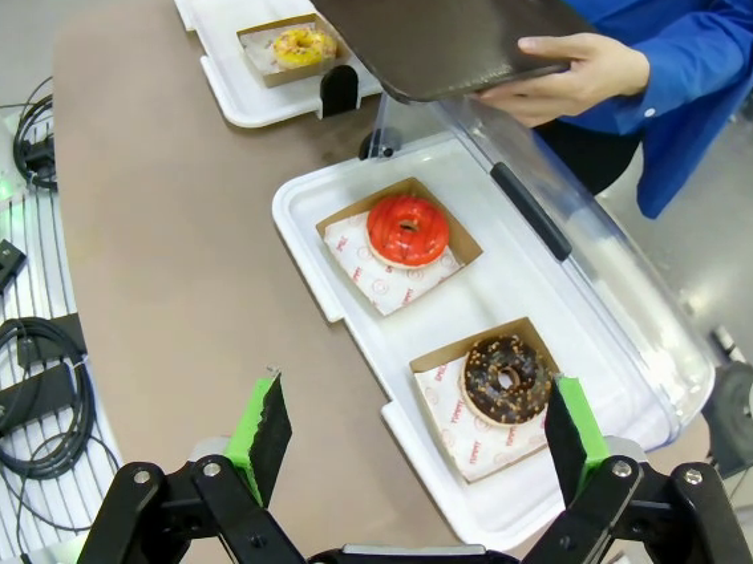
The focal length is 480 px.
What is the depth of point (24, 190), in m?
0.653
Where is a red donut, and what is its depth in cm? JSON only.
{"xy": [408, 228], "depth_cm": 52.8}
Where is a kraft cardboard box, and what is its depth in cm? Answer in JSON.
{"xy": [251, 39], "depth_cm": 69.2}
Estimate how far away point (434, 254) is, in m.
0.518
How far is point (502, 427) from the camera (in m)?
0.440
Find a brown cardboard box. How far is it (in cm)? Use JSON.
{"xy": [280, 76], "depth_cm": 64.2}
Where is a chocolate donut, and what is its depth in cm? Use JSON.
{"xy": [505, 381], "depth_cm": 45.9}
